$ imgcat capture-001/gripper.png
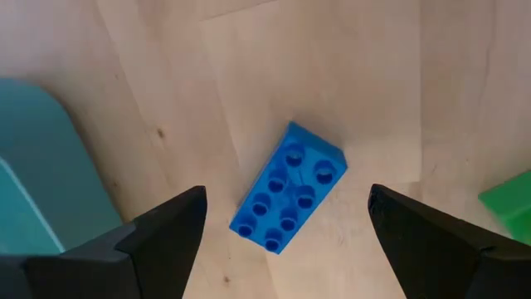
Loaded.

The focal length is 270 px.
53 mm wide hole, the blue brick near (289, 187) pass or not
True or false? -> true
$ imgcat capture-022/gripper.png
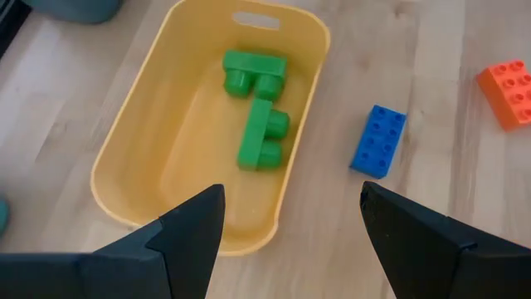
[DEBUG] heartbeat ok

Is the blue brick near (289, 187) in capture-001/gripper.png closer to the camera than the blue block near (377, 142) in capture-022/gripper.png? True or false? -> true
